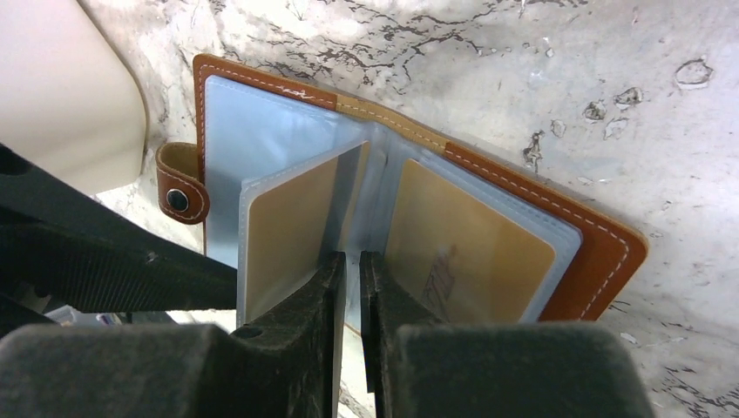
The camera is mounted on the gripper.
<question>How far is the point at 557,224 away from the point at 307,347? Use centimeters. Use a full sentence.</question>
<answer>The Euclidean distance from the point at 557,224 to the point at 307,347 measures 7 cm.</answer>
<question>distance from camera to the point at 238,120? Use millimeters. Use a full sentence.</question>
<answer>The point at 238,120 has a depth from the camera of 138 mm.</answer>
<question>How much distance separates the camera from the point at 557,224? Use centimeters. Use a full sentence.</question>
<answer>The z-distance from the camera to the point at 557,224 is 10 cm.</answer>
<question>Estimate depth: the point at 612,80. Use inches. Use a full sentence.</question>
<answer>The point at 612,80 lies at roughly 3 in from the camera.</answer>
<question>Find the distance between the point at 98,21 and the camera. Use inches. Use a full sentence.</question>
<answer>The range from the camera to the point at 98,21 is 10 in.</answer>
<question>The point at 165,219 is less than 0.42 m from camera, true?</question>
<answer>Yes</answer>
